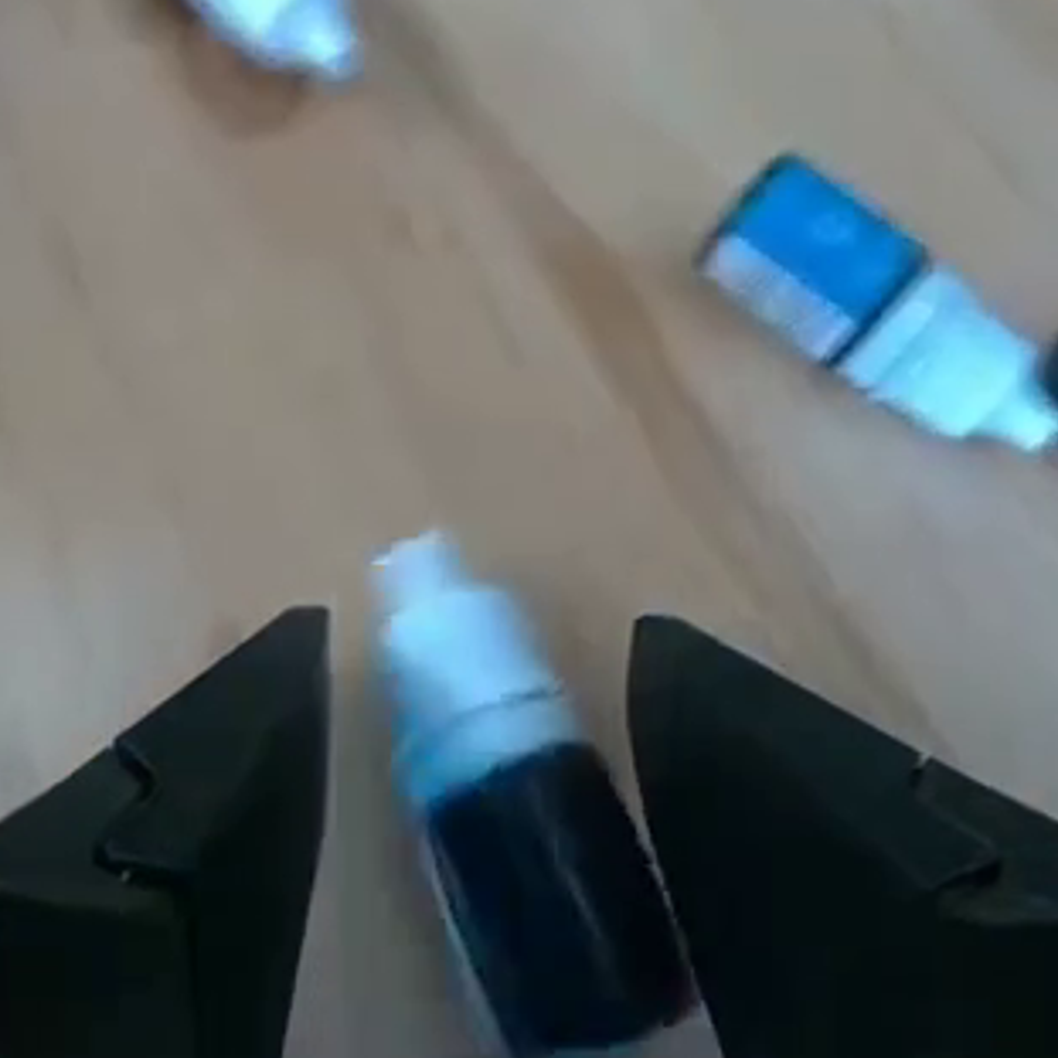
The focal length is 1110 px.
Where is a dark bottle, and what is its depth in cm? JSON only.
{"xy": [491, 811], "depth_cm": 8.9}
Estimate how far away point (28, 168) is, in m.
0.140
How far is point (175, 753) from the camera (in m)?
0.073
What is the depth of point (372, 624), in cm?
11.9
